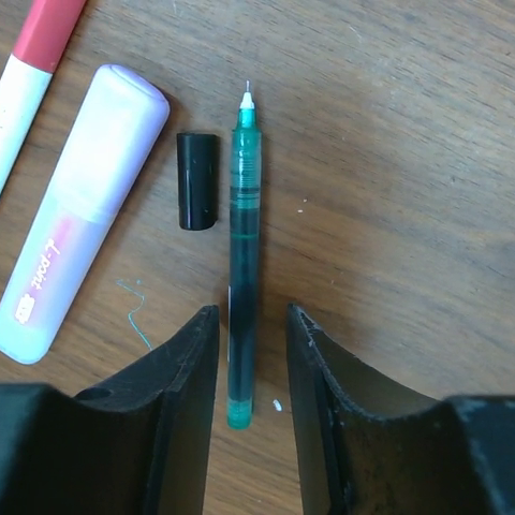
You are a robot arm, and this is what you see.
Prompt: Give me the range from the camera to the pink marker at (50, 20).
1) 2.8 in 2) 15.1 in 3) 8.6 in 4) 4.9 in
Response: 4) 4.9 in

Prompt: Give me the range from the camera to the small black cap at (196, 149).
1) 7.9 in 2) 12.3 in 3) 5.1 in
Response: 3) 5.1 in

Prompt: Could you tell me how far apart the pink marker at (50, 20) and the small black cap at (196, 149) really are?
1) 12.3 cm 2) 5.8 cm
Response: 2) 5.8 cm

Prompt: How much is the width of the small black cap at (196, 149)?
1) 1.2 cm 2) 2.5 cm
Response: 1) 1.2 cm

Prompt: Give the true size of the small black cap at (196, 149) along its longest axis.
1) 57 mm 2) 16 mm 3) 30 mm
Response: 3) 30 mm

